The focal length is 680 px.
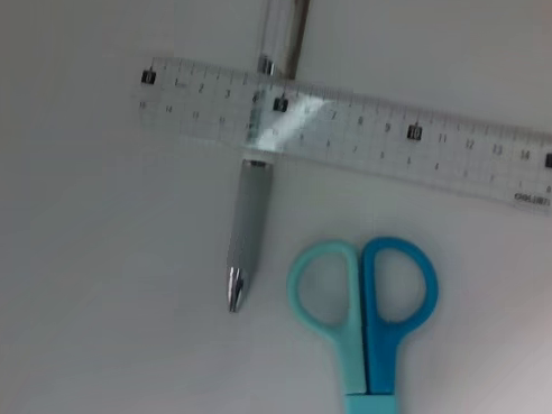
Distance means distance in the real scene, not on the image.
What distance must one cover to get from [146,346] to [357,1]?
0.153 meters

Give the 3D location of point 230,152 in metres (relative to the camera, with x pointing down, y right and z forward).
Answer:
(-0.021, -0.017, 0.259)

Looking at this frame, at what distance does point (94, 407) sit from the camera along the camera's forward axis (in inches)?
9.98

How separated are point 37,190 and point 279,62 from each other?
0.348 ft

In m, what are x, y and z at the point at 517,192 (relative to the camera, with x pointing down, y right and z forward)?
(-0.005, 0.087, 0.249)

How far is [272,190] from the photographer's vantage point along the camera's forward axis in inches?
10.11

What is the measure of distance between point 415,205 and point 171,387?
0.112 metres

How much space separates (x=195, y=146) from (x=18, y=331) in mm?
97

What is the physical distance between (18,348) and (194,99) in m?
0.115

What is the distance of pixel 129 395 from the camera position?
253mm

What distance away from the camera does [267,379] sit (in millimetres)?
250

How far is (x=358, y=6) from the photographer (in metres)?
0.260

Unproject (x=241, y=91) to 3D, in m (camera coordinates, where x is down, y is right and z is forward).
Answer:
(-0.044, -0.013, 0.257)

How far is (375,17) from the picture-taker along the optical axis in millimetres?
259

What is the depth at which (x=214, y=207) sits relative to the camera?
25.7cm

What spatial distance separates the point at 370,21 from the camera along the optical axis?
259mm

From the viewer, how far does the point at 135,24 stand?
265 millimetres

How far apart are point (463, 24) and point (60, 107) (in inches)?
6.22
